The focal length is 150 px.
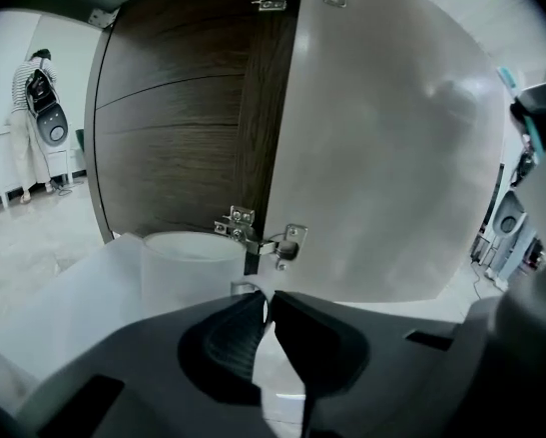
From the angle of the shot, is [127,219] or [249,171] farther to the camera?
[127,219]

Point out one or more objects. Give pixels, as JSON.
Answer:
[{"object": "white cup", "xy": [192, 261]}]

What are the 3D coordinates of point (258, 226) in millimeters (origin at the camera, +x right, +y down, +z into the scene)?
(-18, 9, 180)

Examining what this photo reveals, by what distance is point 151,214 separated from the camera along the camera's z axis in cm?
20.8

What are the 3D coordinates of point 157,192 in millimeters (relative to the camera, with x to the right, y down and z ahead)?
(-176, -40, 192)

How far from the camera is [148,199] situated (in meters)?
0.200

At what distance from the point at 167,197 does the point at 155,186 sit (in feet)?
0.097

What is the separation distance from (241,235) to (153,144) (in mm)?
185

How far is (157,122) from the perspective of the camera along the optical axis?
0.155 metres

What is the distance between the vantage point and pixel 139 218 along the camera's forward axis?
218 mm

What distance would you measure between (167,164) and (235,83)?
13.7cm

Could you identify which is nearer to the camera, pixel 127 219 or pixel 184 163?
pixel 184 163

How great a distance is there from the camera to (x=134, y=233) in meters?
0.234

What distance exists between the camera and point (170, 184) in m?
0.184

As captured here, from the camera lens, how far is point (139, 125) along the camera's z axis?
0.160 m

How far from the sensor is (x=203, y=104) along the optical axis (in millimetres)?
141

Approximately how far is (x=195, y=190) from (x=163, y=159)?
0.230 feet

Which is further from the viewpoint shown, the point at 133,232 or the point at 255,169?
the point at 133,232
